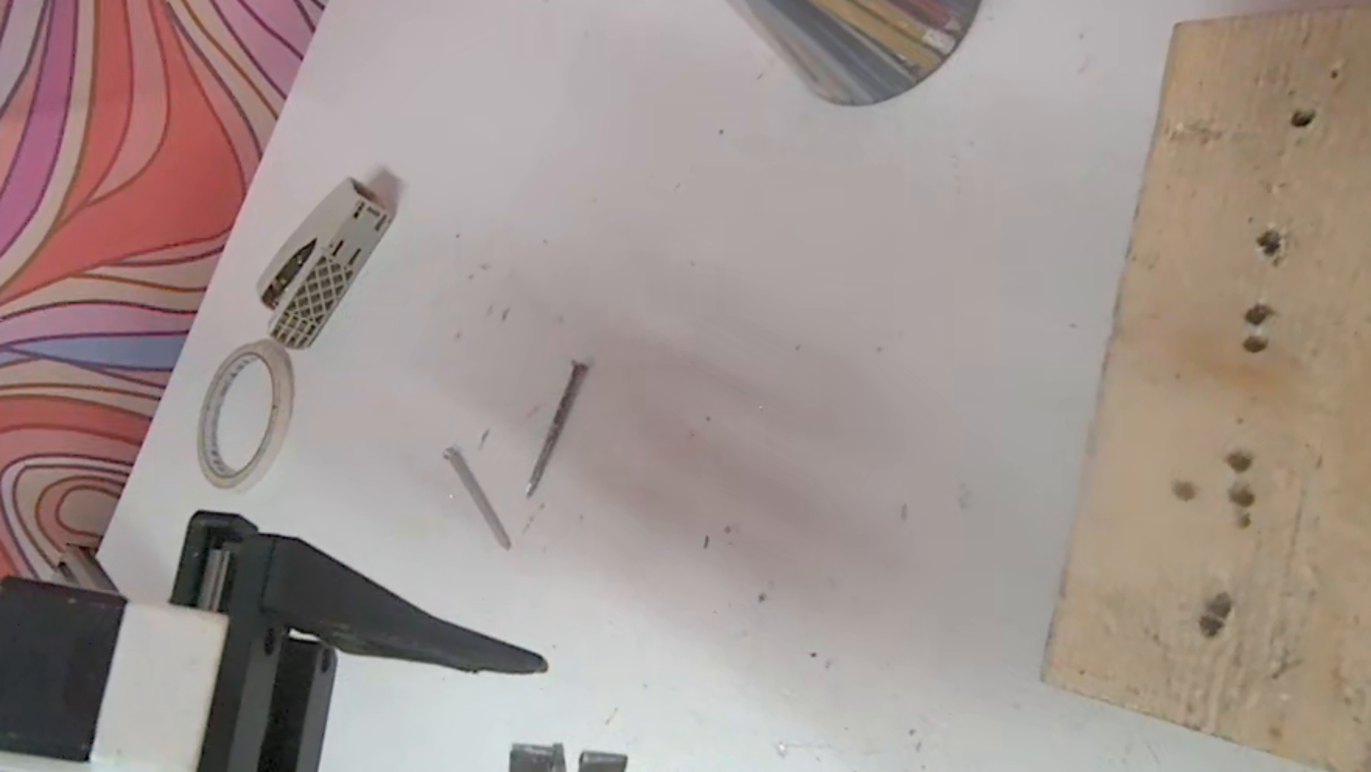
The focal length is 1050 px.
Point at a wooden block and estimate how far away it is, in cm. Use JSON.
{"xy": [1255, 470], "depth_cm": 29.5}
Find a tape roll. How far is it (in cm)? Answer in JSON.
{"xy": [227, 477], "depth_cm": 69.7}
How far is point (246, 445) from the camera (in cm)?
69.2
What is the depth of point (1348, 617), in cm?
27.3
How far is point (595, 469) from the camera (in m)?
0.50
